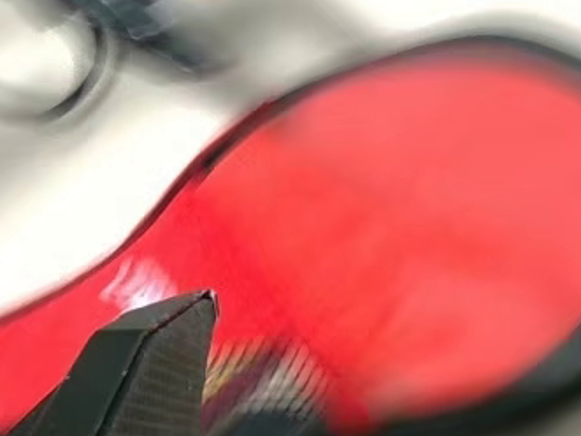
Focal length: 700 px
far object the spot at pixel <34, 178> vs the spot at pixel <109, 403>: The spot at pixel <34, 178>
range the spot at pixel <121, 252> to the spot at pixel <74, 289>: 1.9 centimeters
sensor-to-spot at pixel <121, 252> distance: 24.1 centimeters
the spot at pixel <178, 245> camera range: 23.3 centimeters
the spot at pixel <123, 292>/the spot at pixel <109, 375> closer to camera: The spot at pixel <109, 375>
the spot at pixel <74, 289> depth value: 23.7 centimeters
